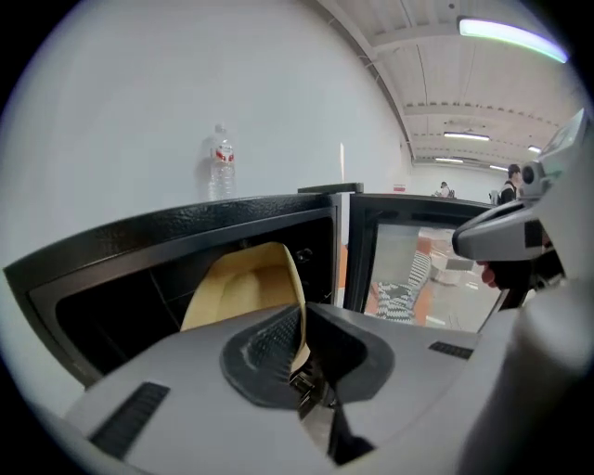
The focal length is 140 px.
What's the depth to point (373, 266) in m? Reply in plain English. Point (373, 266) sits about 0.229 metres away.
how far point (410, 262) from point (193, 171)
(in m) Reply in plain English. 0.549 metres or so.
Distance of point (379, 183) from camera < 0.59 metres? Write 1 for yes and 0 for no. 0
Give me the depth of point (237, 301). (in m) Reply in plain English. Depth: 0.154 metres.
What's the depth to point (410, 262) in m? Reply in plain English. It's roughly 0.196 metres from the lens.
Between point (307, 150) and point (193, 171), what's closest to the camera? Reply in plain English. That would be point (193, 171).
